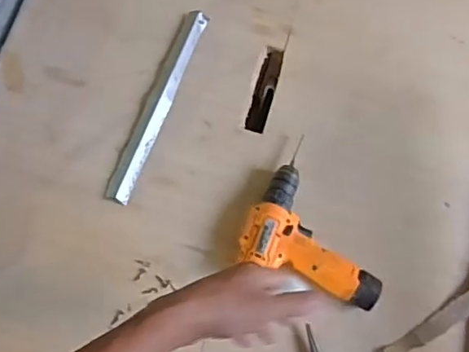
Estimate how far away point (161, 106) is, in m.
0.93
